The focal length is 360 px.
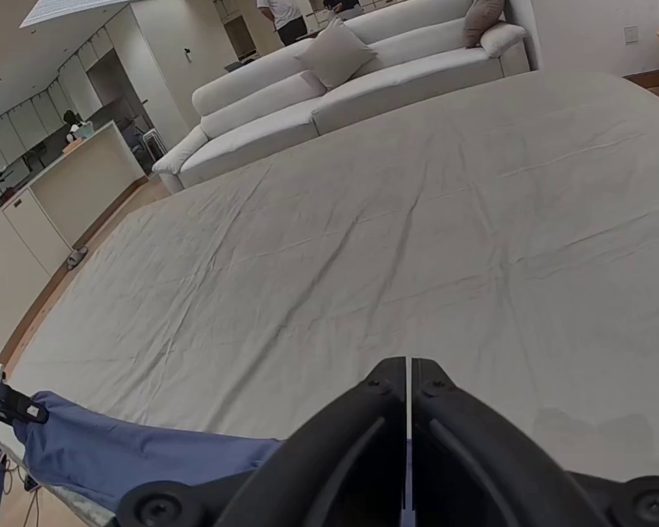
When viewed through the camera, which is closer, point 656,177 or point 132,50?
point 656,177

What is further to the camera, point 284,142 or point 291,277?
point 284,142

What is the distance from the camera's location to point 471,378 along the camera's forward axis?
339 mm

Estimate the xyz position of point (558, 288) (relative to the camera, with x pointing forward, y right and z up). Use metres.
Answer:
(0.352, 0.260, -0.036)

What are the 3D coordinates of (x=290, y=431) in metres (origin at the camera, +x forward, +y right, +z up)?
(0.393, -0.052, -0.195)

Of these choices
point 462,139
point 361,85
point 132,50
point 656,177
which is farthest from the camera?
point 132,50

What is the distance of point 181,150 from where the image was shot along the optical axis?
2.54 metres

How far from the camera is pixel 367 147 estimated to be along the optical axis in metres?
0.89

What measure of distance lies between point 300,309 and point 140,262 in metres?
0.69

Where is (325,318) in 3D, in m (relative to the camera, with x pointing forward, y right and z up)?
(0.498, -0.007, -0.077)

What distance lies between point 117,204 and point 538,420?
4987 millimetres

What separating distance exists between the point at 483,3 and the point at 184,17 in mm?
5455

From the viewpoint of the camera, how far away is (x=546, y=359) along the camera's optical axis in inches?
12.12

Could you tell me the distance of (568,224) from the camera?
0.40 meters

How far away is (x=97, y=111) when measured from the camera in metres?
4.85

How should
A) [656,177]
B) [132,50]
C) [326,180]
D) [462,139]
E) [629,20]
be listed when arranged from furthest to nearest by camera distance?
[132,50] > [629,20] > [326,180] > [462,139] > [656,177]

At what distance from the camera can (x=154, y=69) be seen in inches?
168.78

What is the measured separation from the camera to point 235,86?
2.54 metres

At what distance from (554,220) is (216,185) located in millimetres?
1100

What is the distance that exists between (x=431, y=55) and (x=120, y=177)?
418.3 cm

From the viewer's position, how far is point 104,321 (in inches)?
32.09

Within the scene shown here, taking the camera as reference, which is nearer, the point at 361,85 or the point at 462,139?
the point at 462,139

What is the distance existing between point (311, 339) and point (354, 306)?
0.07 meters
